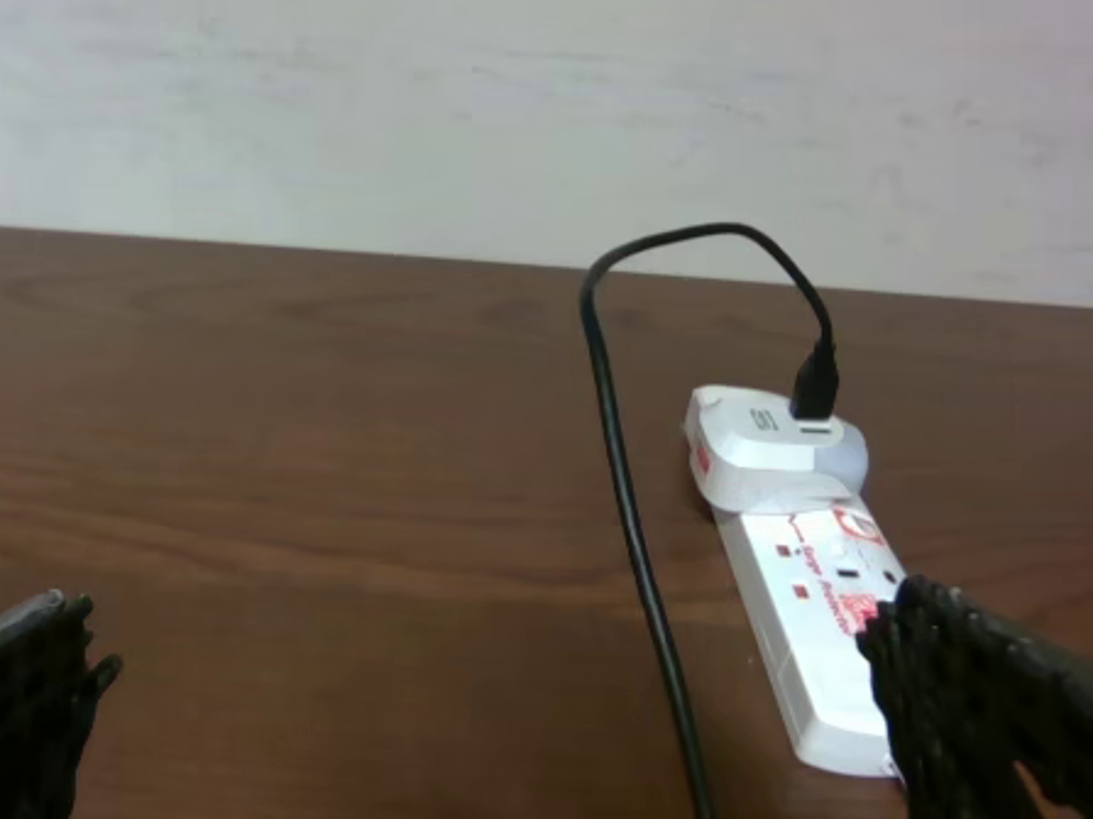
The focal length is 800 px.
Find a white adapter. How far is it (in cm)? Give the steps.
Pixel: (778, 465)
Edge pixels: (753, 389), (892, 765)
Span in the image = √((892 − 753)² + (765 − 389)²) = 401 px
Real span ≈ 16.3 cm
Distance = focal length × real span / span in the image = 800 × 16.3 / 401 = 32.5 cm
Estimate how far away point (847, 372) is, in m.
0.481
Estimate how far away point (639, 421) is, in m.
0.425
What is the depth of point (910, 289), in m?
0.595
